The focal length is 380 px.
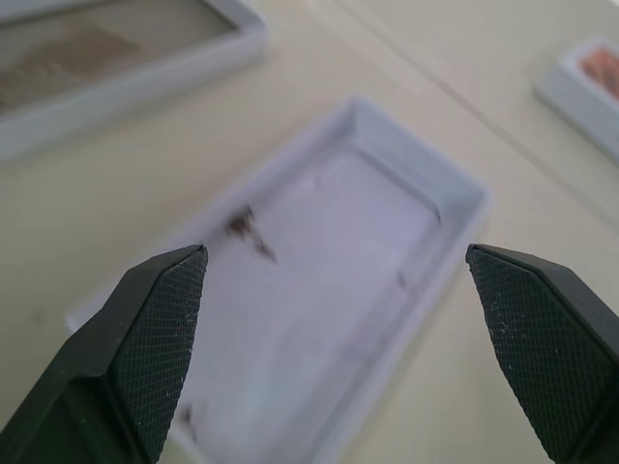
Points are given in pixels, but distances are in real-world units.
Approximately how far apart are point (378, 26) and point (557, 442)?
13.39 inches

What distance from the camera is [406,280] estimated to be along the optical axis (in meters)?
0.192

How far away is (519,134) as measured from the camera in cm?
29.4

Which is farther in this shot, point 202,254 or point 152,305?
point 202,254

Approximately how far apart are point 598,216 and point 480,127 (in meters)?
0.103

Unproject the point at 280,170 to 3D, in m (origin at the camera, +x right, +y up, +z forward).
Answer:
(-0.014, 0.034, 0.212)

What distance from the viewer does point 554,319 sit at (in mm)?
69

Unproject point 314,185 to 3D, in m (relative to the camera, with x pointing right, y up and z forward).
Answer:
(0.006, 0.026, 0.213)

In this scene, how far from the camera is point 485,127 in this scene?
0.946 ft

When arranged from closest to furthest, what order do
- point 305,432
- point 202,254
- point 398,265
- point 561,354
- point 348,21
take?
point 561,354 < point 202,254 < point 305,432 < point 398,265 < point 348,21

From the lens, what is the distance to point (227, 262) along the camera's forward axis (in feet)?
0.577

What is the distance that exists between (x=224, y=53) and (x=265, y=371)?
0.192m

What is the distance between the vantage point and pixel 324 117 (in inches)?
9.70

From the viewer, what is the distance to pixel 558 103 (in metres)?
0.323

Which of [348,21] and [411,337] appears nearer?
[411,337]

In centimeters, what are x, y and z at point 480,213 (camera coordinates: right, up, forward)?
(9.7, 1.0, 21.0)

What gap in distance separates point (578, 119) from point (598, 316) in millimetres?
332

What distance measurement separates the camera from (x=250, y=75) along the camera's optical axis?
24.7 cm

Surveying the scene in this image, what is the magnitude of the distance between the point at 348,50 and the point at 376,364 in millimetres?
240

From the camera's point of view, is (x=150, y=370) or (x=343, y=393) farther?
(x=343, y=393)

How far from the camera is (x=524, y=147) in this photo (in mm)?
287

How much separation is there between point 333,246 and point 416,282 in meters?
0.045

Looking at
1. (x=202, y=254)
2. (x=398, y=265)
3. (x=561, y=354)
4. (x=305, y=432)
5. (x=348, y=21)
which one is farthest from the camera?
(x=348, y=21)
